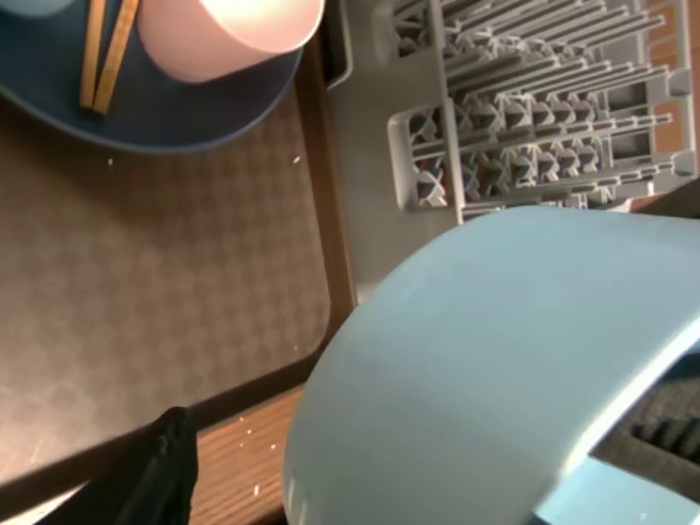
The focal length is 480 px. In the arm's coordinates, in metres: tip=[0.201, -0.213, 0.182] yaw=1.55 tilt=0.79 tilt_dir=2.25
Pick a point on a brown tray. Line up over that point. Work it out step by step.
Brown tray: at (152, 267)
Spot straight below the gripper: (61, 332)
Gap right in the picture ≈ 0.048 m
Gap up in the picture ≈ 0.034 m
Picture right, in the arm's axes = (cos(yaw), sin(yaw)) = (cos(1.55), sin(1.55)) = (0.021, 1.000)
Picture up, in the arm's axes = (-sin(yaw), cos(yaw)) = (-1.000, 0.021)
Move = gap right × picture right + gap up × picture up = 0.048 × (0.021, 1.000) + 0.034 × (-1.000, 0.021) = (-0.033, 0.049) m
New position = tip + move = (0.201, -0.213) + (-0.033, 0.049) = (0.168, -0.164) m
Distance to move = √((-0.033)² + 0.049²) = 0.059 m
Lined up already (within 0.02 m)? 0.059 ≥ 0.02, so no
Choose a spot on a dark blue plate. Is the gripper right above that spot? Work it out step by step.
Dark blue plate: at (168, 117)
Spot straight below the gripper: (61, 332)
Gap right in the picture ≈ 0.051 m
Gap up in the picture ≈ 0.119 m
Picture right, in the arm's axes = (cos(yaw), sin(yaw)) = (cos(1.55), sin(1.55)) = (0.021, 1.000)
Picture up, in the arm's axes = (-sin(yaw), cos(yaw)) = (-1.000, 0.021)
Move = gap right × picture right + gap up × picture up = 0.051 × (0.021, 1.000) + 0.119 × (-1.000, 0.021) = (-0.118, 0.053) m
New position = tip + move = (0.201, -0.213) + (-0.118, 0.053) = (0.083, -0.160) m
Distance to move = √((-0.118)² + 0.053²) = 0.129 m
Lined up (within 0.02 m)? 0.129 ≥ 0.02, so no
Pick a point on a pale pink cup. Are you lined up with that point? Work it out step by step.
Pale pink cup: at (210, 37)
Spot straight below the gripper: (61, 332)
Gap right in the picture ≈ 0.046 m
Gap up in the picture ≈ 0.141 m
Picture right, in the arm's axes = (cos(yaw), sin(yaw)) = (cos(1.55), sin(1.55)) = (0.021, 1.000)
Picture up, in the arm's axes = (-sin(yaw), cos(yaw)) = (-1.000, 0.021)
Move = gap right × picture right + gap up × picture up = 0.046 × (0.021, 1.000) + 0.141 × (-1.000, 0.021) = (-0.140, 0.049) m
New position = tip + move = (0.201, -0.213) + (-0.140, 0.049) = (0.061, -0.164) m
Distance to move = √((-0.140)² + 0.049²) = 0.148 m
Lined up (within 0.02 m)? 0.148 ≥ 0.02, so no
